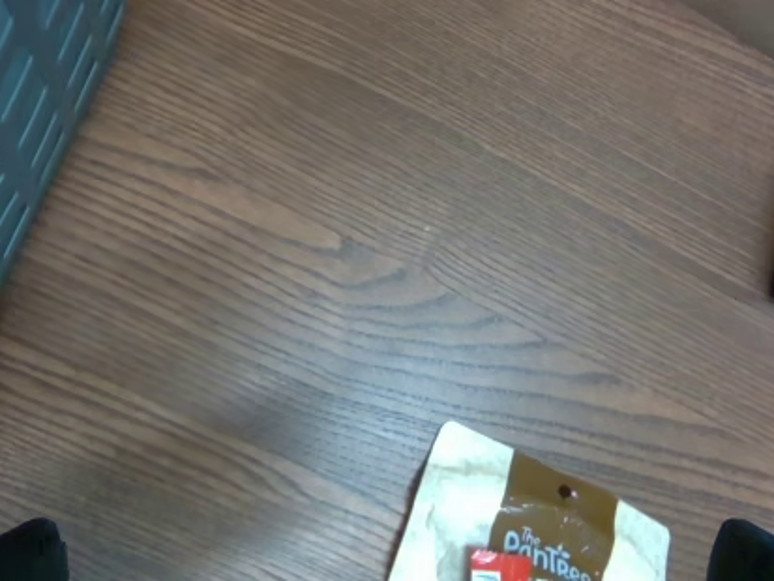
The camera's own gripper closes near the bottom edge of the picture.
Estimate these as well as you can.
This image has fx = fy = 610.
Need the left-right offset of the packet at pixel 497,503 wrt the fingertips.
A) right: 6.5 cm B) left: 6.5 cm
A) right: 6.5 cm
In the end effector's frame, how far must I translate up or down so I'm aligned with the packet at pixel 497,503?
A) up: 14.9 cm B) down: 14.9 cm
B) down: 14.9 cm
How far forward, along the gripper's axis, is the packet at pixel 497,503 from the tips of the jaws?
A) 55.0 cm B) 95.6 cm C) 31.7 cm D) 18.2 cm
D) 18.2 cm
